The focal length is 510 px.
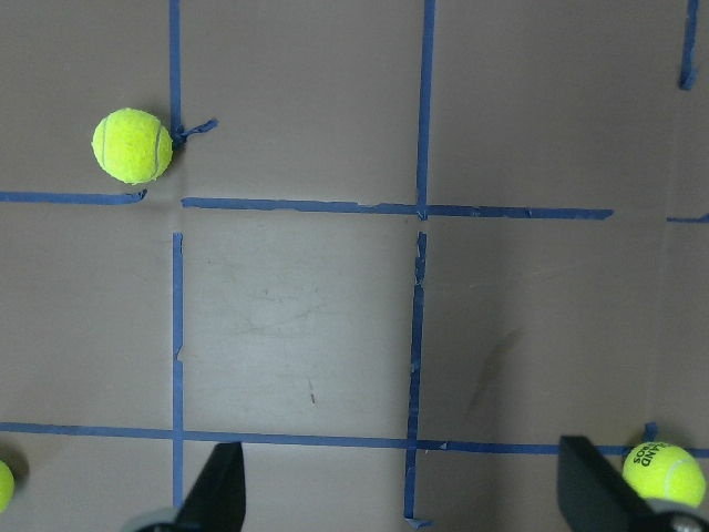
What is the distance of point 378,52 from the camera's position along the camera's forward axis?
0.484m

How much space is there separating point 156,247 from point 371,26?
29.8 centimetres

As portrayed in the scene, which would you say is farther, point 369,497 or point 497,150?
point 369,497

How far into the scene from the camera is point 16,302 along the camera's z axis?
51.7cm

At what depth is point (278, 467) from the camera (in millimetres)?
532

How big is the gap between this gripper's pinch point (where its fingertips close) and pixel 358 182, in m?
0.365

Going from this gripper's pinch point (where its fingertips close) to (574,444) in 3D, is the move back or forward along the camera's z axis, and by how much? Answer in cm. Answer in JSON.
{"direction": "back", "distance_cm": 2.4}

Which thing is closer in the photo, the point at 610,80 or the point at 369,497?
the point at 610,80

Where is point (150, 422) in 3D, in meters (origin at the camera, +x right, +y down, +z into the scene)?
(-0.216, 0.163, 0.529)

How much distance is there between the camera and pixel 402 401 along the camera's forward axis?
52.2cm

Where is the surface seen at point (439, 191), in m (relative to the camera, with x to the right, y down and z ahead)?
(0.078, -0.072, 0.497)

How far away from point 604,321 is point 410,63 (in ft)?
1.036

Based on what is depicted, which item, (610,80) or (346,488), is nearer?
(610,80)

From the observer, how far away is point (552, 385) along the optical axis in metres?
0.517

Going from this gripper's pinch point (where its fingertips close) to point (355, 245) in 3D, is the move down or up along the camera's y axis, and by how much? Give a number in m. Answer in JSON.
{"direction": "up", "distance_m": 0.078}

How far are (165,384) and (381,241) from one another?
0.867ft

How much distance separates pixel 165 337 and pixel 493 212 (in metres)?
0.350

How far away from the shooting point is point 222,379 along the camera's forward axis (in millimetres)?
523

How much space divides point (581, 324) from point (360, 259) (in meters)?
0.228

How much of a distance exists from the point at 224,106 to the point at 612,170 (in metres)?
0.377

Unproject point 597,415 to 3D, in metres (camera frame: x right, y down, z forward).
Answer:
(0.242, 0.152, 0.519)

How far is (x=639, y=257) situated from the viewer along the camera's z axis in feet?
1.645

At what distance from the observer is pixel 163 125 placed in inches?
18.47

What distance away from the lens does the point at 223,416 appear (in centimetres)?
52.7

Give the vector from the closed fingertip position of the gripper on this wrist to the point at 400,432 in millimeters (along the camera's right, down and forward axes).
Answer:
(30, 113, 365)
